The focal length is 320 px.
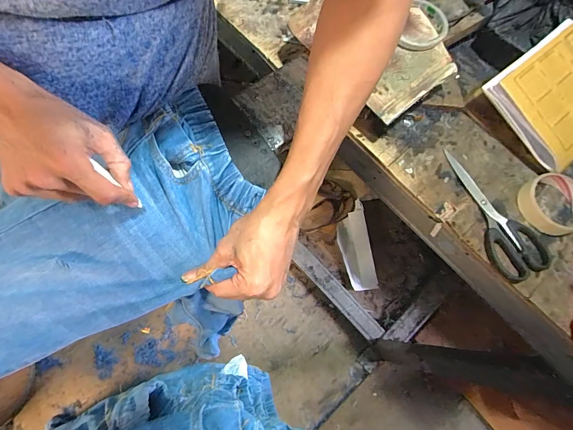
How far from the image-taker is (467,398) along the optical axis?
120.3 centimetres

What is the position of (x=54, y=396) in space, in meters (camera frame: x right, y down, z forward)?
(-0.814, 0.635, 1.069)

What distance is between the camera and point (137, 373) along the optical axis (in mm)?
1094

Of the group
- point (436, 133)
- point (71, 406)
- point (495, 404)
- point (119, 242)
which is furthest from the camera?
point (495, 404)

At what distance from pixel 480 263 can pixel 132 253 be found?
0.448 metres

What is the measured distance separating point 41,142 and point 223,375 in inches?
27.74

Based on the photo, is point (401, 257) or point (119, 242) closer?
point (119, 242)

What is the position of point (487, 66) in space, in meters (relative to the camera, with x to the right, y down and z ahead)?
(0.304, -0.225, 0.515)

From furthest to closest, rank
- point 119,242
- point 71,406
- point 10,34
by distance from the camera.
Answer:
point 71,406
point 119,242
point 10,34

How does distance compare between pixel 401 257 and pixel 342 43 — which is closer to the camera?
pixel 342 43

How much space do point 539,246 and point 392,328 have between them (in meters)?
0.832

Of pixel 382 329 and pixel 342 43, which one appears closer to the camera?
pixel 342 43

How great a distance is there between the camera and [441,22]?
47.5cm

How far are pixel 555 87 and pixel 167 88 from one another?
0.510m

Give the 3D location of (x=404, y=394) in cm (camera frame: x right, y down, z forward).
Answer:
(42.5, 65.4, 120.7)

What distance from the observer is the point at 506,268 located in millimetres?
437

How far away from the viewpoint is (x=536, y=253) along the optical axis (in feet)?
1.452

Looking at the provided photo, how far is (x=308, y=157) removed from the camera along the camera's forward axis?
32.4cm

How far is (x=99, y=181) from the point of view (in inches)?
10.87

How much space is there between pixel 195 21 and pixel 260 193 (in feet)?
0.637

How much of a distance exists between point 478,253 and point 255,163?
317 mm

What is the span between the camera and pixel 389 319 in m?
1.216

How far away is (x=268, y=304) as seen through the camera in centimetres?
120.3
